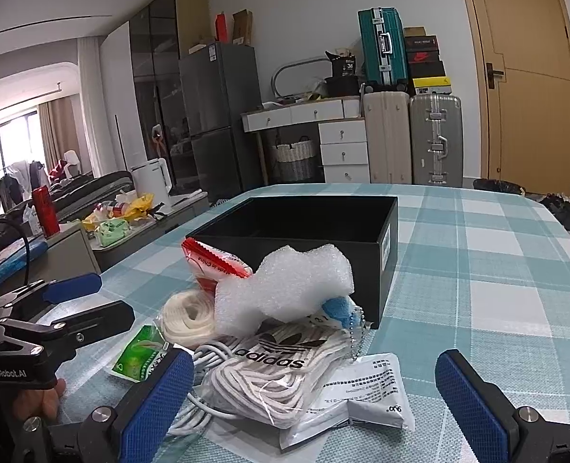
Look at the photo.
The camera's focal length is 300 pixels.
> How far does the camera sit from the surface at <353, 135>?
[a] 1936 mm
[b] 1308 mm
[c] 2867 mm
a
> The surface at <462, 263> or the surface at <271, 417>: which one is nearer the camera?
[a] the surface at <462, 263>
[b] the surface at <271, 417>
b
> Which has more distance from the camera: the surface at <217, 183> or the surface at <425, 156>?
[a] the surface at <425, 156>
[b] the surface at <217, 183>
b
> Is it the surface at <241, 411> or the surface at <390, 222> that's farther from the camera?
[a] the surface at <241, 411>
[b] the surface at <390, 222>
b
> Measure the straight-line distance from the surface at <353, 135> to the surface at <271, 417>.
[a] 8631 mm
[b] 980 mm
[c] 2024 mm
[d] 4180 mm
c
> I'd like to know the distance between the surface at <390, 222> and the surface at <425, 156>.
[a] 1772 mm
[b] 3251 mm
[c] 5964 mm
a
